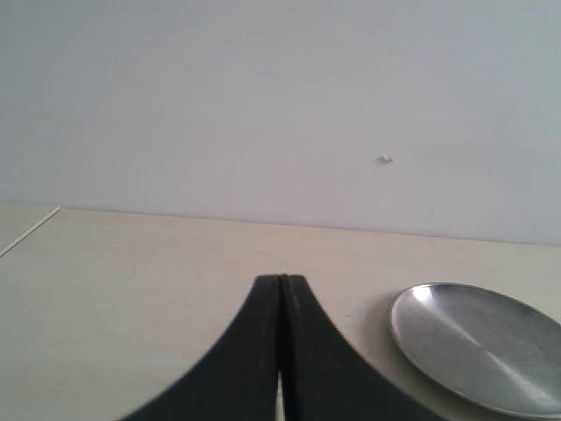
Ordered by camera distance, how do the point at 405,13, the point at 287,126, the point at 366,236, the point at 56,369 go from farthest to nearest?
1. the point at 366,236
2. the point at 287,126
3. the point at 405,13
4. the point at 56,369

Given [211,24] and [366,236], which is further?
[366,236]

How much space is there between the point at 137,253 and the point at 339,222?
0.32 metres

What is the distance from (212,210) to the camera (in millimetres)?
703

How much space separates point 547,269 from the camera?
2.086ft

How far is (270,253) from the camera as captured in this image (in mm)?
619

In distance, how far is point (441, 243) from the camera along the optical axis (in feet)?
2.27

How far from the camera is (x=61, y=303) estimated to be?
0.48 meters

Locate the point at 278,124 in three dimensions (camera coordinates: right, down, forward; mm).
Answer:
(-1, -98, 640)

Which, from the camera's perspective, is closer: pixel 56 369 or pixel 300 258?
pixel 56 369

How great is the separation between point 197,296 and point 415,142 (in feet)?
1.26

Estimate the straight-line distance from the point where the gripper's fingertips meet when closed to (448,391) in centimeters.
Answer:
35.5

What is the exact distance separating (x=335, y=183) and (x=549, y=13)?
36.2 centimetres

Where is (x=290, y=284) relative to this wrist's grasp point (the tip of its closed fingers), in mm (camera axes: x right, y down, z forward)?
(1, -8, -11)

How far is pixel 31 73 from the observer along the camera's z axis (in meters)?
0.62

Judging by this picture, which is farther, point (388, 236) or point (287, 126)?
point (388, 236)

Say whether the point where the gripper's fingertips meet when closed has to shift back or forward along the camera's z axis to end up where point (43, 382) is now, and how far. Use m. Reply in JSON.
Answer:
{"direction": "forward", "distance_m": 0.258}

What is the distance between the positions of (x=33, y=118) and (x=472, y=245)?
27.64 inches

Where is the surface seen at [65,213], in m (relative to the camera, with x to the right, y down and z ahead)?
(-0.340, 0.036, 0.692)

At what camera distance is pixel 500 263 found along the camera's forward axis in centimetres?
64.2

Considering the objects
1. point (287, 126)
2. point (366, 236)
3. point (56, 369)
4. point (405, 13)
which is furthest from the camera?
point (366, 236)

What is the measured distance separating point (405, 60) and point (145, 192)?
43.9cm

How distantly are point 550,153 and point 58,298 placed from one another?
27.37 inches

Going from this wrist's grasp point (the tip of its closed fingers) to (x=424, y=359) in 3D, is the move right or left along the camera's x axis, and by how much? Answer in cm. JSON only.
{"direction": "right", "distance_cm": 14.3}

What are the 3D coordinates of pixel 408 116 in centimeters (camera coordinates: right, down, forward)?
(18.9, -10.9, 63.0)

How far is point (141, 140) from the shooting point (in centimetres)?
65.6

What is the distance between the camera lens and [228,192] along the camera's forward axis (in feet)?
2.26
